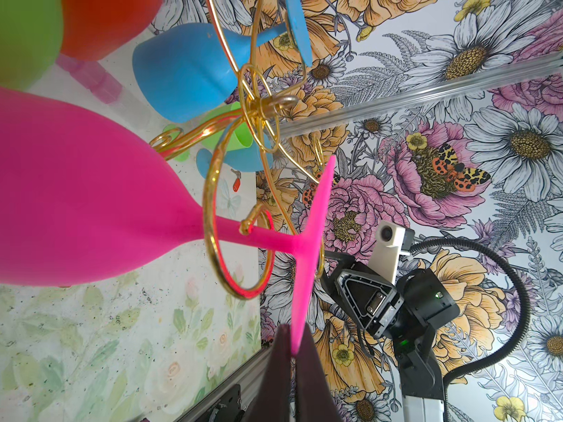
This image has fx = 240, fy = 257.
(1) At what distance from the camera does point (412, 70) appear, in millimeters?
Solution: That's 667 mm.
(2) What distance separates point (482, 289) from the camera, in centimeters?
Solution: Depth: 64.1 cm.
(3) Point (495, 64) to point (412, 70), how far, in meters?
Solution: About 0.248 m, straight-line.
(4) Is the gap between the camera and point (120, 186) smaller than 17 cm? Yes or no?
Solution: yes
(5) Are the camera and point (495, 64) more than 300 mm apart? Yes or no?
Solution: yes
